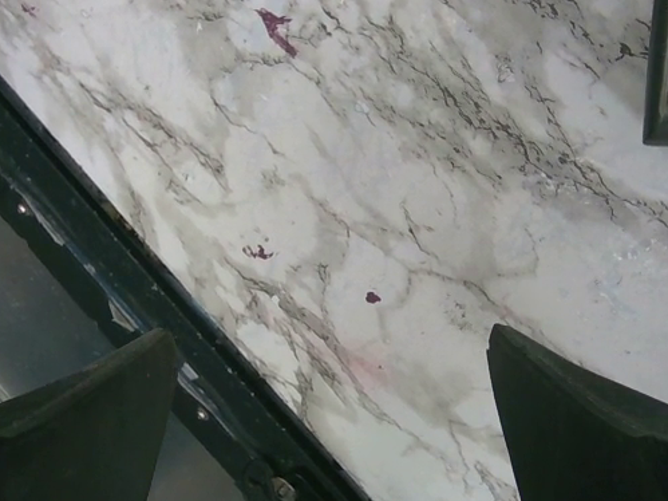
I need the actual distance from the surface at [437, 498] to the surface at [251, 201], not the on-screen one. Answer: Best guess: 23.2 cm.
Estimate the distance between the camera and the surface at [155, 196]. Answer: The camera is 36.6 cm from the surface at [155, 196].
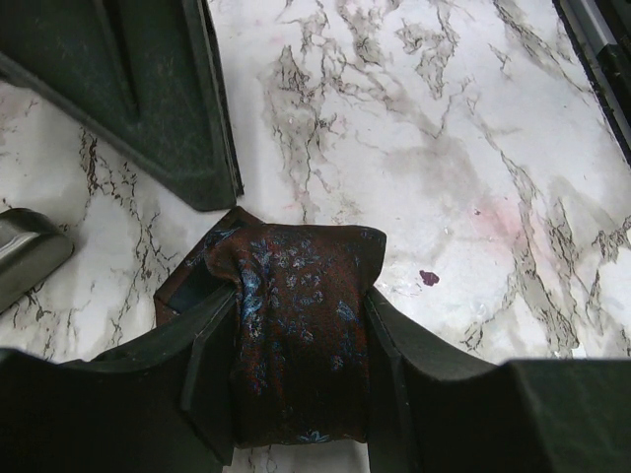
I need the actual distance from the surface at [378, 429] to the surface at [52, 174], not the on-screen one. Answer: Best guess: 19.0 cm.
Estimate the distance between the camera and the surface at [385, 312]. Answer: The camera is 10.5 cm from the surface at [385, 312].
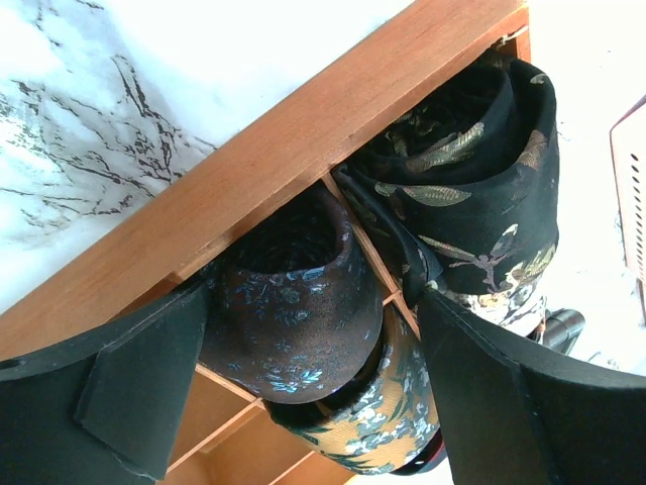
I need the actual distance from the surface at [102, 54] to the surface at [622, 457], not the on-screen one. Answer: Best guess: 16.0 cm.
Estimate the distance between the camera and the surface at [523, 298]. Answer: The camera is 19.2 cm from the surface at [523, 298].
